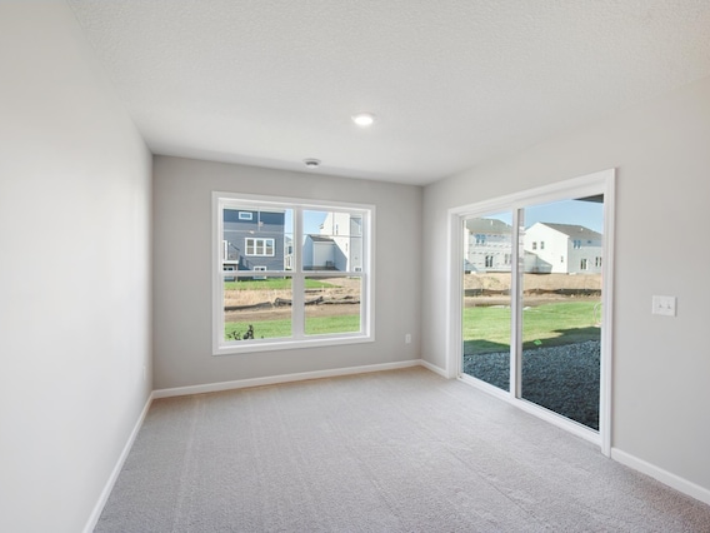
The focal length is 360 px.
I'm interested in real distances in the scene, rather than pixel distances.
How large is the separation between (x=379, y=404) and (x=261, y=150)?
2698mm

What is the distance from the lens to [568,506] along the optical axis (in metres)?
2.02

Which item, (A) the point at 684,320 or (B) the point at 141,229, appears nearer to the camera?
(A) the point at 684,320

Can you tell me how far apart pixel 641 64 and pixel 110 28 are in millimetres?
2728

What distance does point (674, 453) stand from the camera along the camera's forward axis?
2167mm

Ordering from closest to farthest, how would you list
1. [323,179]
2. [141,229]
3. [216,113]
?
1. [216,113]
2. [141,229]
3. [323,179]

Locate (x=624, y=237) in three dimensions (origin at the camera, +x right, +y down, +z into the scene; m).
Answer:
(1.87, -0.20, 2.44)

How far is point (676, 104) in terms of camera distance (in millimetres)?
2169

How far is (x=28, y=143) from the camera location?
1239 millimetres

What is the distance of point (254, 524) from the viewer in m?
1.90

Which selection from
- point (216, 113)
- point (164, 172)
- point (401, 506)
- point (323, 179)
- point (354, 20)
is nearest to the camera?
point (354, 20)

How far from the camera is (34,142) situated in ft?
4.21

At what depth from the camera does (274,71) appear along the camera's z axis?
2.05 m

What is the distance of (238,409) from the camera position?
3.34m

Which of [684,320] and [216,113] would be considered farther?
[216,113]

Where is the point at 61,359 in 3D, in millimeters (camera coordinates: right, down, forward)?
(-1210, 385, 1502)

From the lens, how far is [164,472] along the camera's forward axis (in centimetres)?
236

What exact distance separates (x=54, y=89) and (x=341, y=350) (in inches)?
143

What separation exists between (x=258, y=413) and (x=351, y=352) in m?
1.51

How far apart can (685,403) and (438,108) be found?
2414 mm

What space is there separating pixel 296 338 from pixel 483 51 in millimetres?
3428

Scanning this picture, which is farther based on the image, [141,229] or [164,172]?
[164,172]

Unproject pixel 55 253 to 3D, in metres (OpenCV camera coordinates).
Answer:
(-1.20, -0.05, 1.46)
